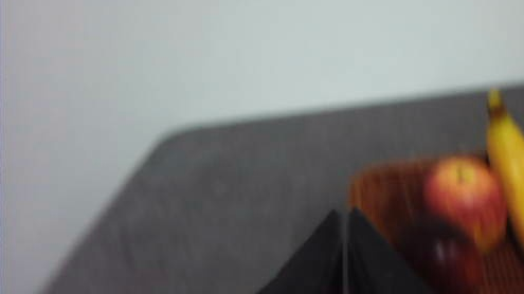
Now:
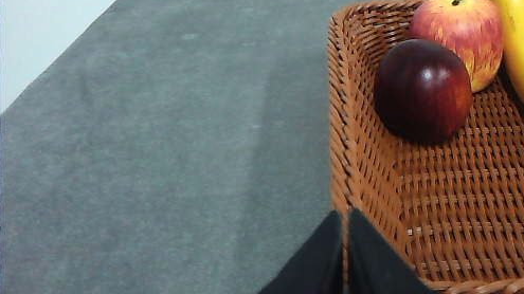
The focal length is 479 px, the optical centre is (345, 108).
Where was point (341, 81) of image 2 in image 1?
hidden
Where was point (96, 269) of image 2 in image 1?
out of view
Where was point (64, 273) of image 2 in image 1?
out of view
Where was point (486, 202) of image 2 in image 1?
out of view
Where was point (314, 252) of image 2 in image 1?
on the gripper
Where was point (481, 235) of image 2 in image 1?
out of view
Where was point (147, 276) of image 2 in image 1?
out of view
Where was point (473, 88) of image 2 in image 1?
[483, 251]
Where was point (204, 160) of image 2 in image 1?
out of view
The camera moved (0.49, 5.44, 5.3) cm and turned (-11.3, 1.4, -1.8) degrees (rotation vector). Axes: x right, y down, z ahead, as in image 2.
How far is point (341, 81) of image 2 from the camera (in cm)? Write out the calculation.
Match in image 1: hidden, so can't triangulate
Depth ≈ 29.4 cm
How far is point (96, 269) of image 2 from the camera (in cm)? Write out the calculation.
Match in image 1: out of view, so can't triangulate
Depth ≈ 26.3 cm
